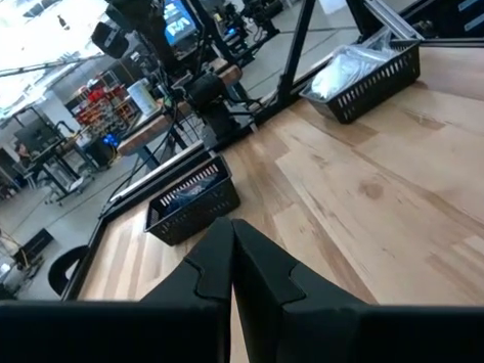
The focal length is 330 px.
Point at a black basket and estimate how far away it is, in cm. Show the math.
Position in the image: (176, 225)
Edges: (148, 231), (230, 179)
Size in pixels = √((230 - 148)² + (231 - 179)²) = 97 px
Real size ≈ 14.2 cm
Distance from the camera = focal length × real size / size in pixels = 330 × 14.2 / 97 = 48.3 cm
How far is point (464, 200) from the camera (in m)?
0.28
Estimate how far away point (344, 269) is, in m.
0.29
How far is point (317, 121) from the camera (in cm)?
58.0
